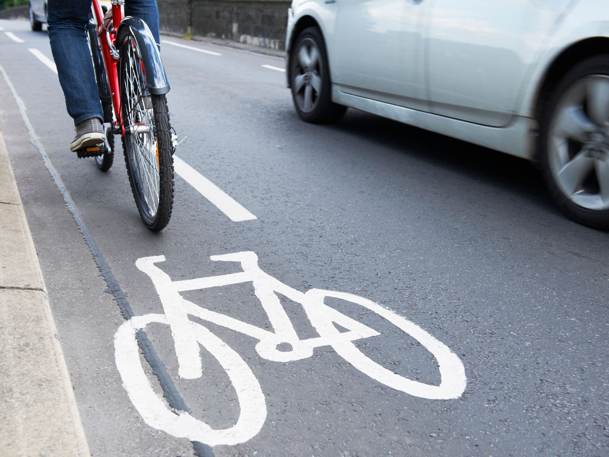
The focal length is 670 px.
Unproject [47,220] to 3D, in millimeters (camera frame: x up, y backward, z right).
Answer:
(46, -3741, -1427)

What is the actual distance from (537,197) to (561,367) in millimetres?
2084

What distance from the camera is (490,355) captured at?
95.0 inches

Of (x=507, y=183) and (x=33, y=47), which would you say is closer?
(x=507, y=183)

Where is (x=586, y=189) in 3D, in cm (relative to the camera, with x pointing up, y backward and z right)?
(22, -375, 158)

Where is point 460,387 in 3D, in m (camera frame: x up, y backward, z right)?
(-0.53, -2.21, 0.52)

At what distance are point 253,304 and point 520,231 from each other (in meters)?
1.68

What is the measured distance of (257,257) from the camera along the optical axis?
3263 millimetres

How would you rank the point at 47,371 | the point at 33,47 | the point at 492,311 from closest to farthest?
the point at 47,371, the point at 492,311, the point at 33,47

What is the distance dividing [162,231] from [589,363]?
222 centimetres

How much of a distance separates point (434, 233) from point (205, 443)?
6.75 ft

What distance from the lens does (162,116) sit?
10.3ft

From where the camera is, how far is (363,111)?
632 centimetres

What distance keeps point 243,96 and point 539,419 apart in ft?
21.2

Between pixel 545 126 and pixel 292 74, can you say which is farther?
pixel 292 74

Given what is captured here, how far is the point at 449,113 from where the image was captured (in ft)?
14.7

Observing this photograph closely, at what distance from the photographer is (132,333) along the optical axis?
252 cm

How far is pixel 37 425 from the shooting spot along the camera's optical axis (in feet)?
5.93

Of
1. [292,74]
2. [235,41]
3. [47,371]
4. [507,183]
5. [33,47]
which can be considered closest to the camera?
[47,371]

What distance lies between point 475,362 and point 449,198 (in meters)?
1.97

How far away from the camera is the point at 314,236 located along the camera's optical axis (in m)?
3.55

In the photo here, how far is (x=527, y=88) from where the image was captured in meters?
3.86

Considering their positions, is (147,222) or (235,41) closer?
(147,222)
